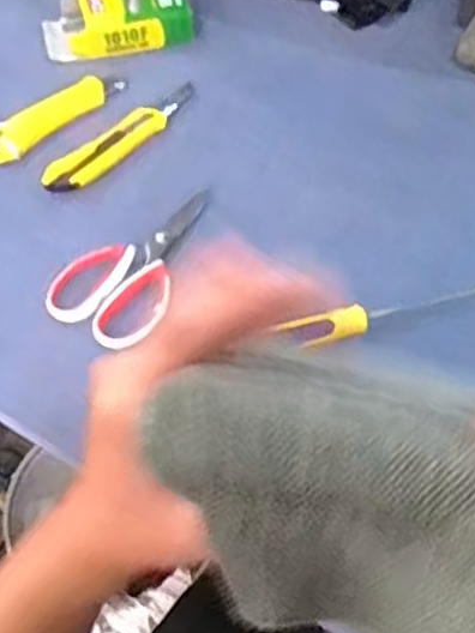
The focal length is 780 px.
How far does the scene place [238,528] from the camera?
238mm

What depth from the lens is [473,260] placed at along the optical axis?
0.706 metres

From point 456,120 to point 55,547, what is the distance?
0.643 m

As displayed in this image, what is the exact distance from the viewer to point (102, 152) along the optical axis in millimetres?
816

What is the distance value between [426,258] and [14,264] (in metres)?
0.390

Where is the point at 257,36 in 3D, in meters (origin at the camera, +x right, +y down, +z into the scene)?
(0.025, -0.307, 0.940)

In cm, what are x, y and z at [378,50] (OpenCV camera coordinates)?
(15.8, -28.6, 91.1)

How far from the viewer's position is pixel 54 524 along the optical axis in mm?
351

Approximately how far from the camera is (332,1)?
3.108 feet

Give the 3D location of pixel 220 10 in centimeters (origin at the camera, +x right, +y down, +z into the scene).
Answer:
(-1.7, -34.3, 96.6)

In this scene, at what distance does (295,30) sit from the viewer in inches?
37.08

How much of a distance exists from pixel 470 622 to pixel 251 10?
2.845 feet

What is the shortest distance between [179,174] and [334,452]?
0.611 meters

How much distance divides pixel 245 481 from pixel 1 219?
625 mm

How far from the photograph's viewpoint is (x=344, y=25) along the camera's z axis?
0.934 meters

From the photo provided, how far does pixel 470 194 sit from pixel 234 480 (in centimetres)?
59.3

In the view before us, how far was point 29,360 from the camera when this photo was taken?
0.776 metres

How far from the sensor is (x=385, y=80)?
0.880 metres
